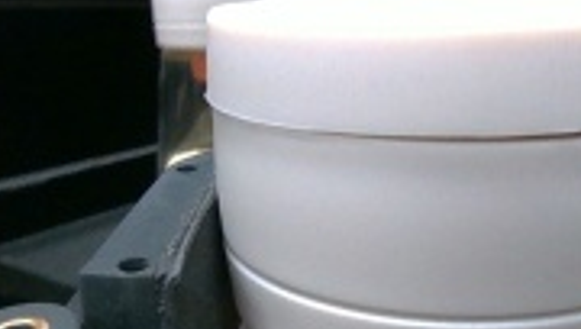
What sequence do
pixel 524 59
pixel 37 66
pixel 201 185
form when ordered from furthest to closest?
pixel 37 66, pixel 201 185, pixel 524 59

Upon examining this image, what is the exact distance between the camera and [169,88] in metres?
0.278

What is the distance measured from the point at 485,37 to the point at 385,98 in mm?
10

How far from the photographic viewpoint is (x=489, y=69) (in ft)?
0.196

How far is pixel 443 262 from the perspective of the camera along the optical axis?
6.6 centimetres

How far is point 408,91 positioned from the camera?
62 mm

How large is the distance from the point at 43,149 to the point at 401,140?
50.34 inches

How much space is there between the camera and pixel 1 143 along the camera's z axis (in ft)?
3.971

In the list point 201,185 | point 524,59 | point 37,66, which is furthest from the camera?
point 37,66

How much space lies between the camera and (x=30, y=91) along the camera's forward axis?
1.239 metres

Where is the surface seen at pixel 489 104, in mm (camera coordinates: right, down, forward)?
(18, -5, 60)

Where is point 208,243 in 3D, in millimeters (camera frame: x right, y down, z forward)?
(-10, 9, 87)

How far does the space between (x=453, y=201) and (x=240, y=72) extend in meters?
0.025

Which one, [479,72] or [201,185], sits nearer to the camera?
[479,72]

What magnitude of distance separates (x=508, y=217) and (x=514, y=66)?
1.4 cm

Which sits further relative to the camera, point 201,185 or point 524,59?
point 201,185

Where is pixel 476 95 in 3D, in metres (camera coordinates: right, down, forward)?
(0.016, -0.006, 0.060)

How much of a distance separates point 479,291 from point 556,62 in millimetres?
23

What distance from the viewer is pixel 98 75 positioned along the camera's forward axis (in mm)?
1337

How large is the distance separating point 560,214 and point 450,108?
1.5 cm

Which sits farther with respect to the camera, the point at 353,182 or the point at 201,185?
the point at 201,185

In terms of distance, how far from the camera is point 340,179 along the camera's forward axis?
0.219 feet

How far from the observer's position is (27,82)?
123.4 cm
